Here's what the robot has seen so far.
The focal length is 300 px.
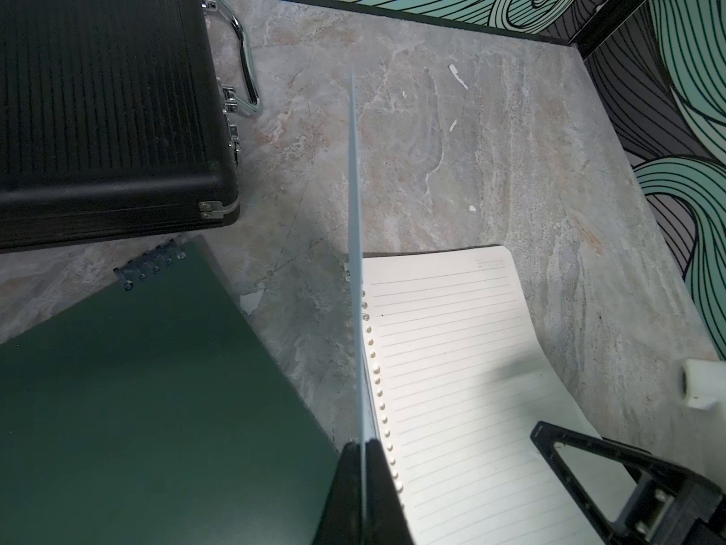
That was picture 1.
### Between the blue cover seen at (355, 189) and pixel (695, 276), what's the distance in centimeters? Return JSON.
{"estimate_cm": 52.4}

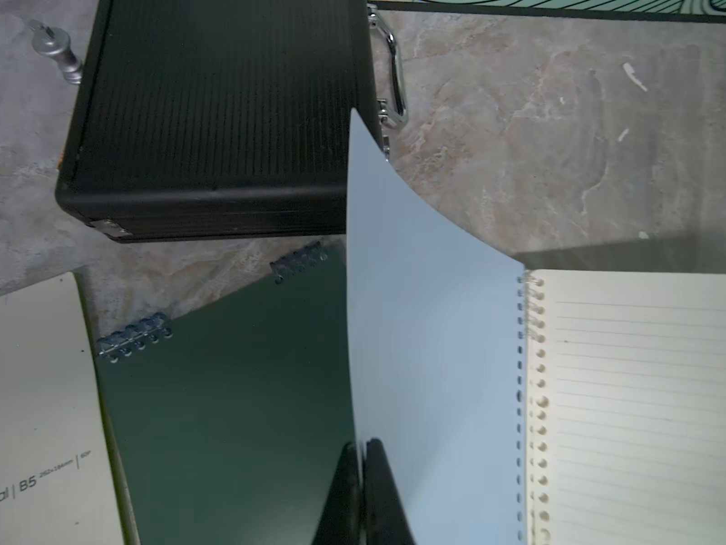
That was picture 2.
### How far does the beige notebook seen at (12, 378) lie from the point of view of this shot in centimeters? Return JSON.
{"estimate_cm": 20.9}

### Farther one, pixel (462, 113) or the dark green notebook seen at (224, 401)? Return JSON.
{"estimate": "pixel (462, 113)"}

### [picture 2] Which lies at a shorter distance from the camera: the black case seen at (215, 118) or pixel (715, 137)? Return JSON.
{"estimate": "black case seen at (215, 118)"}

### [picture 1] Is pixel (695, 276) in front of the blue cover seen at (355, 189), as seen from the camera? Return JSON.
{"estimate": false}

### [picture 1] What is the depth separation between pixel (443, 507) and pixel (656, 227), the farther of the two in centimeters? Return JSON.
{"estimate_cm": 19.3}

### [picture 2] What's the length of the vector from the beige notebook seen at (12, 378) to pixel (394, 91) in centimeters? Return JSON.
{"estimate_cm": 37.0}

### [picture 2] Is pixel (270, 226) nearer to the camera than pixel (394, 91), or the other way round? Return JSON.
{"estimate": "pixel (270, 226)"}

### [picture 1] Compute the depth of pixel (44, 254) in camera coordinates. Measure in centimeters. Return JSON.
{"estimate_cm": 20.7}

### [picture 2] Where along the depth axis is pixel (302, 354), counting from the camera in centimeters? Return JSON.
{"estimate_cm": 22.2}

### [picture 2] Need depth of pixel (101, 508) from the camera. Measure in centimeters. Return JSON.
{"estimate_cm": 18.9}

